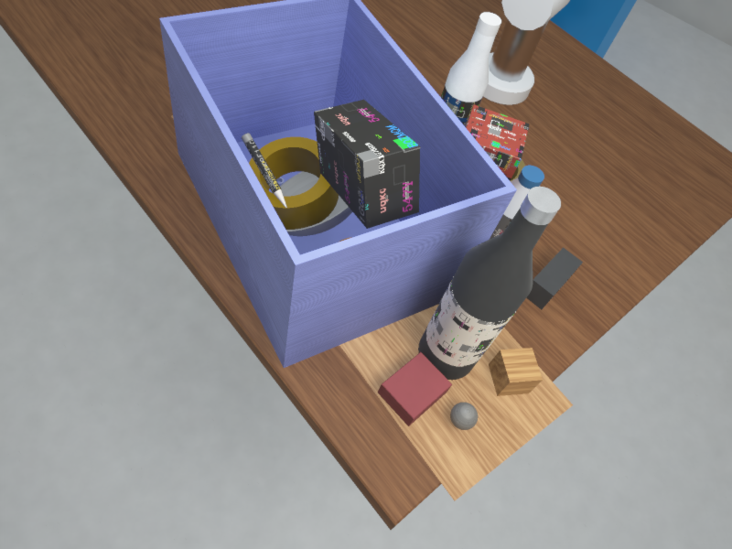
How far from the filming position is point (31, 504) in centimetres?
131.6

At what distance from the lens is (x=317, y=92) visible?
0.883 m

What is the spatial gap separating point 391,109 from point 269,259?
0.306m

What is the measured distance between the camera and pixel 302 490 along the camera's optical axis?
1.432 meters

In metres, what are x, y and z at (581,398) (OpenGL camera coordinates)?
(0.641, -0.369, -1.709)

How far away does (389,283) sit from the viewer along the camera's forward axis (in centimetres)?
64.6

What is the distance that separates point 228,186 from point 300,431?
1.011 metres

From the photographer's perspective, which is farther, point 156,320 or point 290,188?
point 156,320

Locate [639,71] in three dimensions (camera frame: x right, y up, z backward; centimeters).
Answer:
(130.7, 97.0, -274.9)

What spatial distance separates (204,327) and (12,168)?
0.847m

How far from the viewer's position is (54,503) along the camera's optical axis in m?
1.325

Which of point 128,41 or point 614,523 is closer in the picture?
point 128,41

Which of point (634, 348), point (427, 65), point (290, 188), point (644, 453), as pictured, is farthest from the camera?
point (634, 348)

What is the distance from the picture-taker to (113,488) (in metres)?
1.364

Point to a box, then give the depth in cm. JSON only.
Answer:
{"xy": [368, 162], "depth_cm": 55.5}

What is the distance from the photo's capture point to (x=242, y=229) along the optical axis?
0.651m

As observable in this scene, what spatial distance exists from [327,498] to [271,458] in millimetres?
172

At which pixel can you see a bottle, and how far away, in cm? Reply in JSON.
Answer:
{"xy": [471, 69], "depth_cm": 81.9}

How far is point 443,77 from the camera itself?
106.8 cm
